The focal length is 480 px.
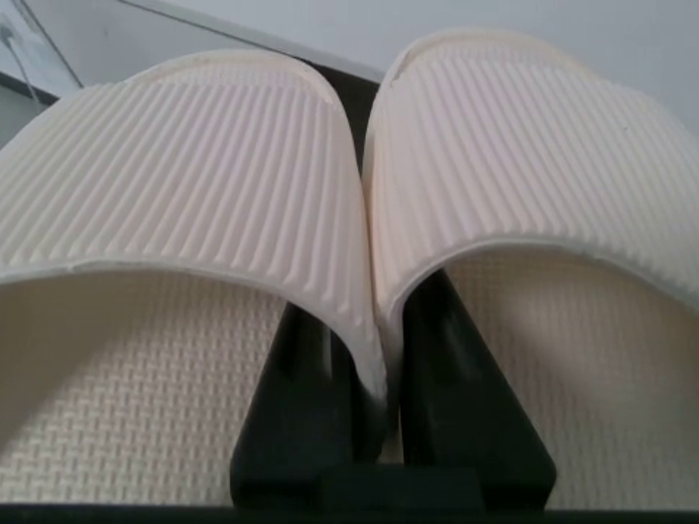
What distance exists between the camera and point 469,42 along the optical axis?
0.170 meters

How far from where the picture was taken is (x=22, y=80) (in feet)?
4.463

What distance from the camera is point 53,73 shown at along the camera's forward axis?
1230mm

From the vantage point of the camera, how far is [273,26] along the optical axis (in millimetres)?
326

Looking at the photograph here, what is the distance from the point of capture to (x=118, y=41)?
40.6 cm
